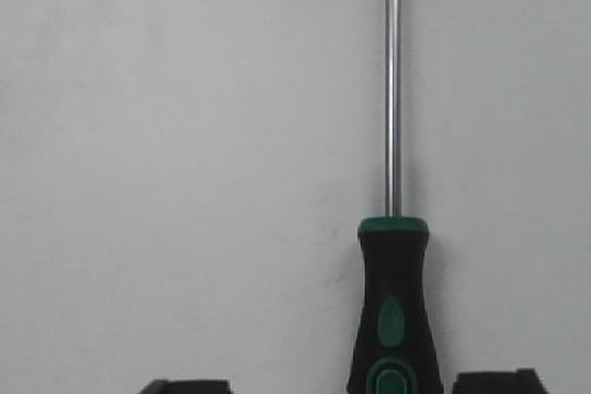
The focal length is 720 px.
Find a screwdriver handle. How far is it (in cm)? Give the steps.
Position in the image: (394, 387)
Edge pixels: (349, 382), (439, 382)
Apparent span = 439 - 349 = 90 px
Physical span ≈ 3.0 cm
Distance = focal length · physical span / apparent span = 720 · 3.0 / 90 = 24.0 cm
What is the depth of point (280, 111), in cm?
28.9
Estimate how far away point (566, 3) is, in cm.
27.7
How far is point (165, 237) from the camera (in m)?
0.290
